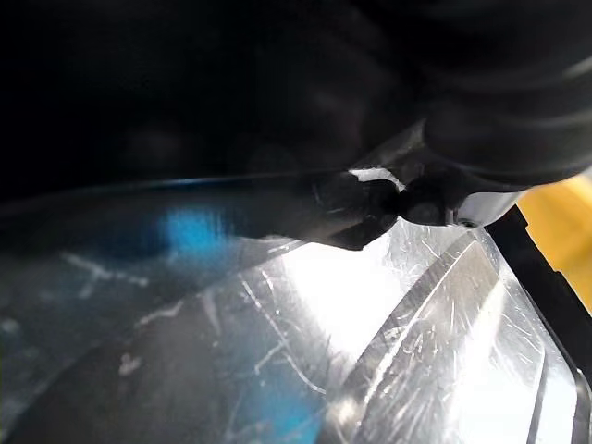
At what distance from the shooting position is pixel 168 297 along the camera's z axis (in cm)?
6.4

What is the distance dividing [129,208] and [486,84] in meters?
0.075

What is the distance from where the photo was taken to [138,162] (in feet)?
0.214

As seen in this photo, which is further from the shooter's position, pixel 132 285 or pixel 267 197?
pixel 267 197

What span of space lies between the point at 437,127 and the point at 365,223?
0.050m

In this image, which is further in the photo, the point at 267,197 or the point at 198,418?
the point at 267,197

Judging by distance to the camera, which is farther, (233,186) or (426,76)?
(233,186)

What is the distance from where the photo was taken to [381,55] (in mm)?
61

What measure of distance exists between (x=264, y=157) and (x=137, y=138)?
3.3cm

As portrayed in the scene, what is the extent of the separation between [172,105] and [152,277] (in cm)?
3.9

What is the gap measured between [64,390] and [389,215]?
10.5 centimetres

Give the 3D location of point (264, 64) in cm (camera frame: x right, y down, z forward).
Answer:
(-0.9, -3.9, 6.6)

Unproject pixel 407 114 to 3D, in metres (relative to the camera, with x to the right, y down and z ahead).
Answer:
(0.028, -0.032, 0.076)

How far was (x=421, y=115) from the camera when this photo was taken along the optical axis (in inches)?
2.82

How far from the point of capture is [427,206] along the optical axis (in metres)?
0.096

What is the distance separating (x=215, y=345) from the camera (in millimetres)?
65

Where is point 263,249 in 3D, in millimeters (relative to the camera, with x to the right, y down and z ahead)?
(-12, 5, 84)

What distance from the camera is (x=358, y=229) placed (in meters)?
0.106

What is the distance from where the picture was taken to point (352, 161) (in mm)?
99

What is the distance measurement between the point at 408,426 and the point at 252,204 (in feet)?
0.279

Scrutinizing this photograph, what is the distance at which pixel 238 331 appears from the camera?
69 mm
